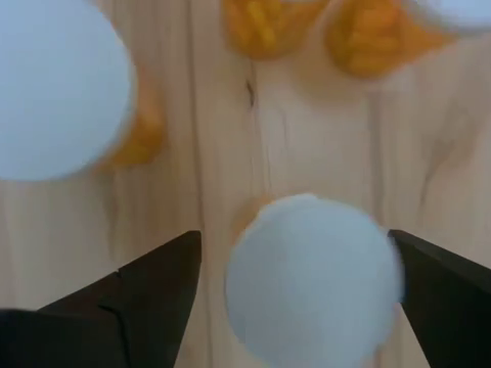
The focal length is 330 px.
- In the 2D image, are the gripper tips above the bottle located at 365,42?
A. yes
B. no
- B
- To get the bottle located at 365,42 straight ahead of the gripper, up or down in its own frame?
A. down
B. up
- B
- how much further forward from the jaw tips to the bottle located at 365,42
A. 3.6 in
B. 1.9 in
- B
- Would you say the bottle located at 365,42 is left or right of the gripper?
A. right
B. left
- A
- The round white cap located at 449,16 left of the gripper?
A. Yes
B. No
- B
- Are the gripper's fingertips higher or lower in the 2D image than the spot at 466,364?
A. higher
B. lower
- A
